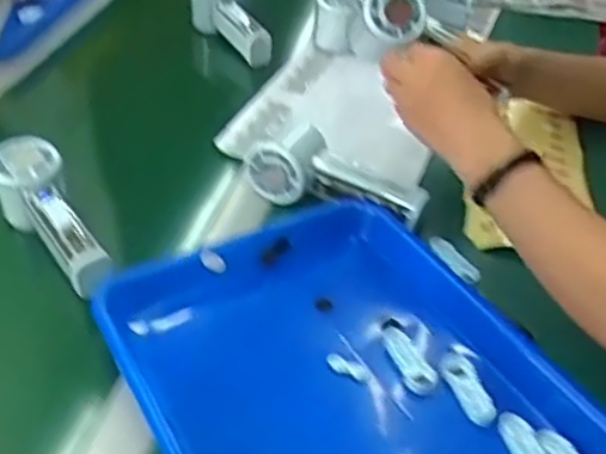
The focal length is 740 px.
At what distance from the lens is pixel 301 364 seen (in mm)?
535

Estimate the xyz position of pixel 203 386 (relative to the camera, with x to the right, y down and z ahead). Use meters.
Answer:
(-0.070, 0.113, 0.520)

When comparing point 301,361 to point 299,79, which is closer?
point 301,361

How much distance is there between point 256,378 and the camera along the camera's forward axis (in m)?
0.533

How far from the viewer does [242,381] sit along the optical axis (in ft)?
1.748

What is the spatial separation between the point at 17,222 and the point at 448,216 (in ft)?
1.203

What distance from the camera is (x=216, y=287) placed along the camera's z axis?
0.552 m

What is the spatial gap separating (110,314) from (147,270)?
0.046 metres

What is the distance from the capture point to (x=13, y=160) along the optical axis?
0.595m

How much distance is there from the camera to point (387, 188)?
0.616 metres

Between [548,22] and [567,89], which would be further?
[548,22]

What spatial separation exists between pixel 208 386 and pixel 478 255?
245 millimetres

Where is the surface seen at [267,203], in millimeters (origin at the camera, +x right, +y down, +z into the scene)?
(-32, -20, 650)

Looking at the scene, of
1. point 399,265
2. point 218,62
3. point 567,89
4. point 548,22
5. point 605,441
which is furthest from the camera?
point 548,22

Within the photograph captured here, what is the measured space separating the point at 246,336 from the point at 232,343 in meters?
0.012

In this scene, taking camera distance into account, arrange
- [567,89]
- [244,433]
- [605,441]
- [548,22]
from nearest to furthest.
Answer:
1. [605,441]
2. [244,433]
3. [567,89]
4. [548,22]

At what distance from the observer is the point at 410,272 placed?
567 millimetres

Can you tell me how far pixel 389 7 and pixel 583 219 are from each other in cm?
25.0

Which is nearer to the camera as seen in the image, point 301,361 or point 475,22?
point 301,361

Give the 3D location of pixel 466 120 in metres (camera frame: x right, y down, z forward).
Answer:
(0.118, -0.077, 0.543)

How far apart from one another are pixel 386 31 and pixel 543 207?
0.220 meters

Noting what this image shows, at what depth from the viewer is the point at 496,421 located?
0.477 m

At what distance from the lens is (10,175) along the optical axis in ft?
1.903
